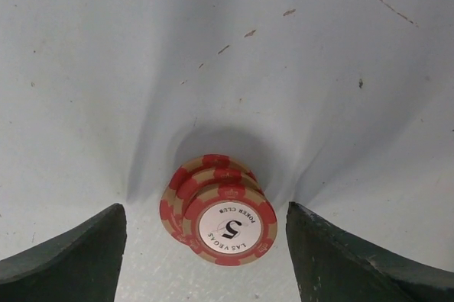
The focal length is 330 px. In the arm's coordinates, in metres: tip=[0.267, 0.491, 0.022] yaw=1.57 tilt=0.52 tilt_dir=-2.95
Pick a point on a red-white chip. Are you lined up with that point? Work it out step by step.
Red-white chip: at (229, 226)
Going straight down, the gripper lands at: (205, 209)
Gap right in the picture: about 0.011 m
Gap up in the picture: about 0.003 m
Picture right, in the arm's axes = (cos(yaw), sin(yaw)) = (cos(1.57), sin(1.57)) = (0.001, 1.000)
Picture up, in the arm's axes = (-sin(yaw), cos(yaw)) = (-1.000, 0.001)
Move = gap right * picture right + gap up * picture up = 0.011 * (0.001, 1.000) + 0.003 * (-1.000, 0.001) = (-0.003, 0.011) m
New position = tip + move = (0.267, 0.491) + (-0.003, 0.011) = (0.264, 0.502) m
Length of the move = sqrt((-0.003)^2 + 0.011^2) = 0.011 m
Lined up (within 0.02 m)? 0.011 < 0.02, so yes
